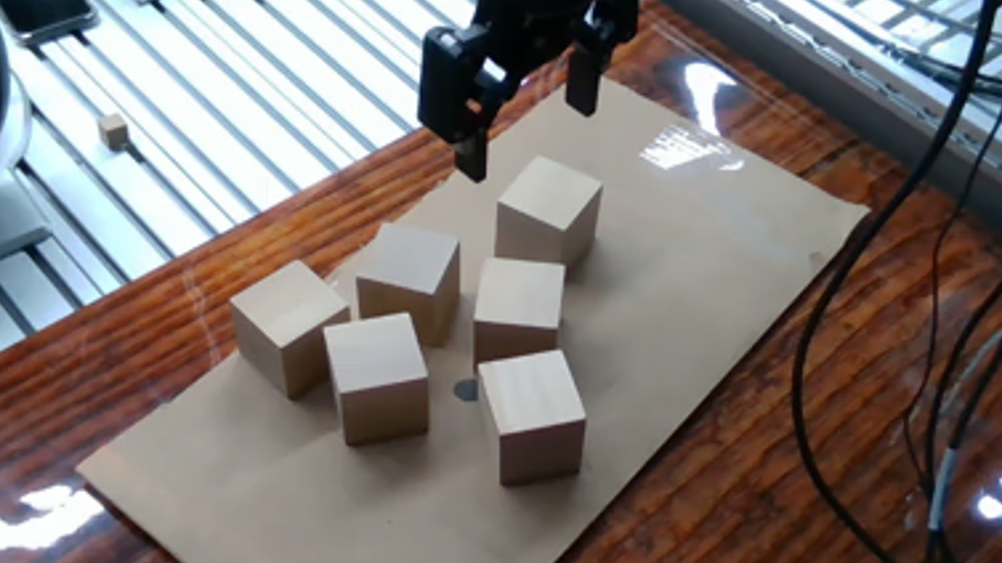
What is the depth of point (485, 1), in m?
0.642
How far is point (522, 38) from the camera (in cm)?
66.2
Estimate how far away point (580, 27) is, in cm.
68.0
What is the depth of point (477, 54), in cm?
68.4
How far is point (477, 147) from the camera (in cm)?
70.1
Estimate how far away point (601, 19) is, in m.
0.733
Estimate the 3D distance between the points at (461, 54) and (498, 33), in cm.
2.8
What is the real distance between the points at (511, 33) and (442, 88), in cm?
4.7
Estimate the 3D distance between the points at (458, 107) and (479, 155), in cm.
4.8
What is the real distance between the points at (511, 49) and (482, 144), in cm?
6.0
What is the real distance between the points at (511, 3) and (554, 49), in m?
0.063
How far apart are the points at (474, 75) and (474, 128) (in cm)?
2.9
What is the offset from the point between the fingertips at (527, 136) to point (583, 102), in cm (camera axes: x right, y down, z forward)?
3.5, -2.3, 1.0
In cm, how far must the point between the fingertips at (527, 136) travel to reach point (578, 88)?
4.4
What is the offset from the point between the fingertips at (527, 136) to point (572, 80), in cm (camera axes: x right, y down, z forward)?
2.8, -3.6, 0.8
